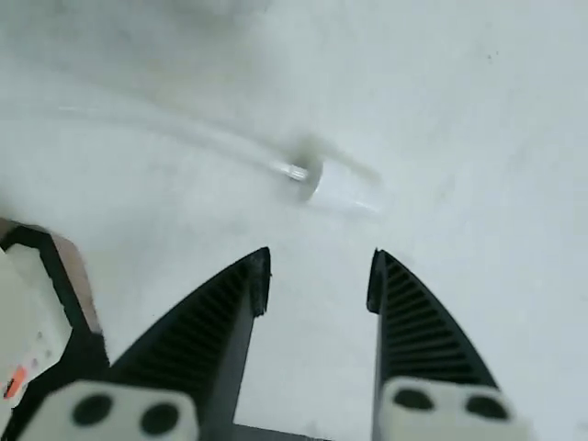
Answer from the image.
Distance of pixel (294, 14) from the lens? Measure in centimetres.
16.9 cm or so.
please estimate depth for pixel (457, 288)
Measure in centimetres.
Approximately 24.8 cm.
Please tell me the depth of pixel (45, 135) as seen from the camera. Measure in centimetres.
Close to 17.3 cm.
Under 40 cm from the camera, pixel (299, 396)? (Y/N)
Y
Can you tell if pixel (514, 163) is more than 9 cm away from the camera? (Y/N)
Y
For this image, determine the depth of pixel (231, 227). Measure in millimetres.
Its depth is about 208 mm.
